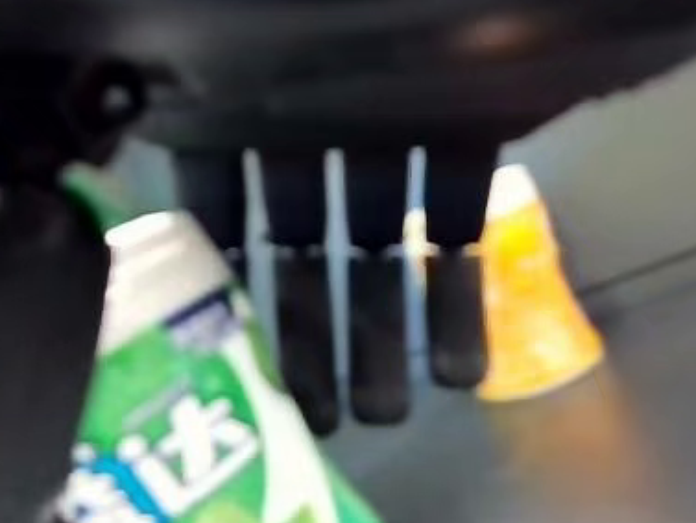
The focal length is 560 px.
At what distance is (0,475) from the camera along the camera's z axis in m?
0.062

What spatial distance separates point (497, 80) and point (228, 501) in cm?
6.8

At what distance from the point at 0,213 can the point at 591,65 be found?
2.48 inches

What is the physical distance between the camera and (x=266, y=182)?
0.350 ft

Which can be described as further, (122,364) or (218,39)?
(122,364)

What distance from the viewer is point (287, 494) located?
8.6 centimetres

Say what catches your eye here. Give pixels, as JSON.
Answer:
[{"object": "orange cup", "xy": [525, 294]}, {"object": "canister", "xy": [211, 510]}]

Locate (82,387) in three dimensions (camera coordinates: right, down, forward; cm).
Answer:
(-3.2, 1.5, 6.7)

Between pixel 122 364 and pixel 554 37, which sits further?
pixel 122 364

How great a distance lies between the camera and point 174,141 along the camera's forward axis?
0.258ft

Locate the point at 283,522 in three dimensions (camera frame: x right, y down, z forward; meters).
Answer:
(-0.010, 0.040, 0.085)

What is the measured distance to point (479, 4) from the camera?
5.1cm

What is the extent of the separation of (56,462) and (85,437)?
1.0 centimetres

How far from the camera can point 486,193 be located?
11.1 centimetres

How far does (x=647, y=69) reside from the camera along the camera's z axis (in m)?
0.061

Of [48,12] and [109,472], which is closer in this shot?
[48,12]

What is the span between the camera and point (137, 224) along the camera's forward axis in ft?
0.269
